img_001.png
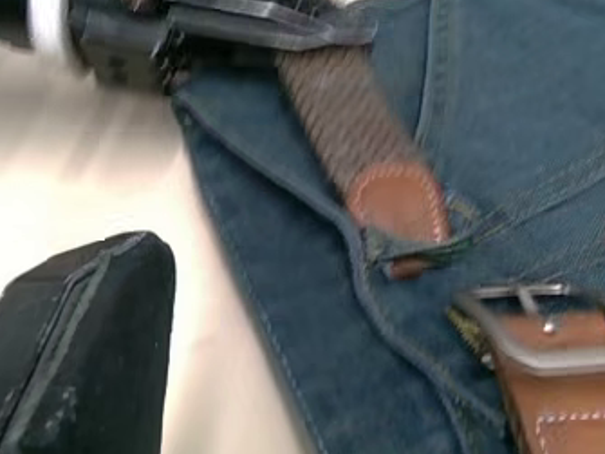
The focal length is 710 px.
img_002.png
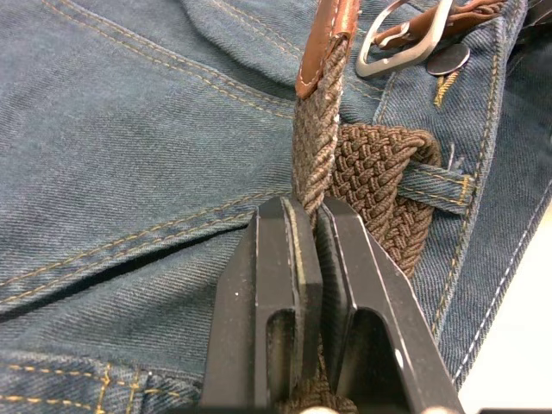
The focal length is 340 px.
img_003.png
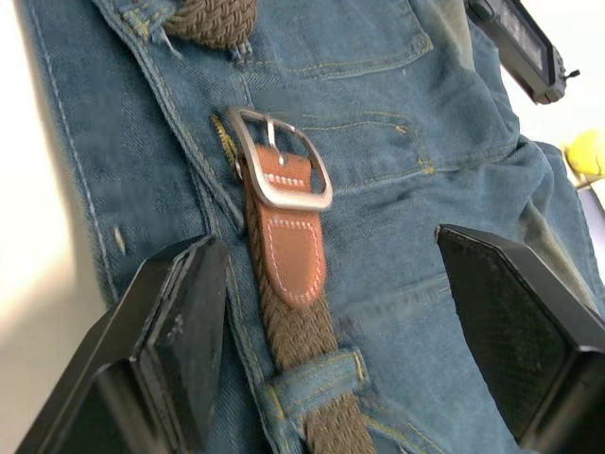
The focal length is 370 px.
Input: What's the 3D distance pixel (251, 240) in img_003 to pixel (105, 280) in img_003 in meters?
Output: 0.042
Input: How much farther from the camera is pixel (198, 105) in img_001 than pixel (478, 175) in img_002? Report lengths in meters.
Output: 0.182
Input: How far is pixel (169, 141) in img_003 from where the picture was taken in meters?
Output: 0.116
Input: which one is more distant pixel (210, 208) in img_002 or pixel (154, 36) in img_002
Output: pixel (154, 36) in img_002
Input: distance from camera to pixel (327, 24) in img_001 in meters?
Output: 0.274
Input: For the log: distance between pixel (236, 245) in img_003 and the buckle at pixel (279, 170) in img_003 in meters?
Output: 0.029
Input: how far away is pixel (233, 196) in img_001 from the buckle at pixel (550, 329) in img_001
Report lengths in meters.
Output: 0.129
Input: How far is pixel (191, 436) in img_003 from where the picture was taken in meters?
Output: 0.067
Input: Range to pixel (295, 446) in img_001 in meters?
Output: 0.220
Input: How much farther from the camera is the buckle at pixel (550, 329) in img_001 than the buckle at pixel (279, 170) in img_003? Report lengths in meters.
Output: 0.075
